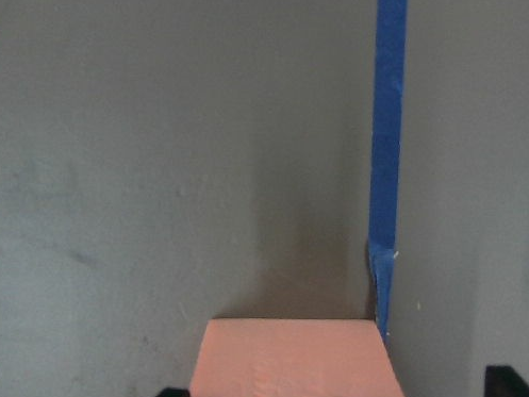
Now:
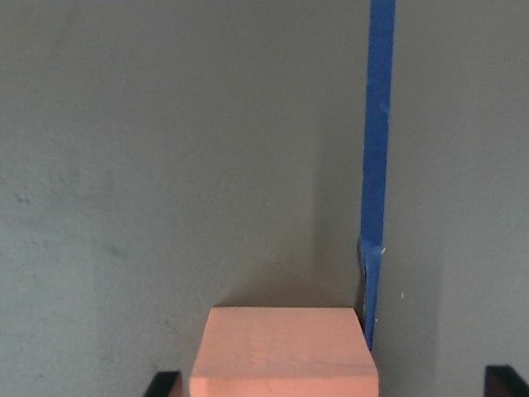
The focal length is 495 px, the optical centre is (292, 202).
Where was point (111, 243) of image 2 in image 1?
[77, 248]
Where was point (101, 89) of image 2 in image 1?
[58, 68]
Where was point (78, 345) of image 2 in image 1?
[44, 365]
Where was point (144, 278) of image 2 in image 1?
[116, 288]
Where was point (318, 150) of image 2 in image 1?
[318, 137]
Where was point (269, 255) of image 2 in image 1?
[262, 261]
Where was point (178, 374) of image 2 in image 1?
on the gripper
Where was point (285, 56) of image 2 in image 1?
[277, 24]
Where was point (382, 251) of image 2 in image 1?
[395, 255]
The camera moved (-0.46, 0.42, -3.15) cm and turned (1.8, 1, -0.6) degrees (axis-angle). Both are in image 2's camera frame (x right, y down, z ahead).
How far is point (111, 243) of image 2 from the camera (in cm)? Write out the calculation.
Match in image 1: (77, 248)
Lens distortion: small
With the camera's turn undone = (77, 248) rotated by (-1.8, -1, 0.6) degrees = (65, 262)
Parallax in x = 65 - 111 = -46 px
Pixels from centre = 65 - 292 = -227 px
Depth = (focal length * move right - pixels from centre * move ahead) / parallax = (495 * (-0.46) - (-227) * (-3.15)) / (-46) = (-227.7 - 715.05) / (-46) = -942.75 / (-46) = 20.5 cm
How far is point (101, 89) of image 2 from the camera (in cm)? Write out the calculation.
Match in image 1: (58, 68)
Lens distortion: small
With the camera's turn undone = (58, 68) rotated by (-1.8, -1, 0.6) degrees = (51, 81)
Parallax in x = 51 - 101 = -50 px
Pixels from centre = 51 - 292 = -241 px
Depth = (focal length * move right - pixels from centre * move ahead) / parallax = (495 * (-0.46) - (-241) * (-3.15)) / (-50) = (-227.7 - 759.15) / (-50) = -986.85 / (-50) = 19.7 cm
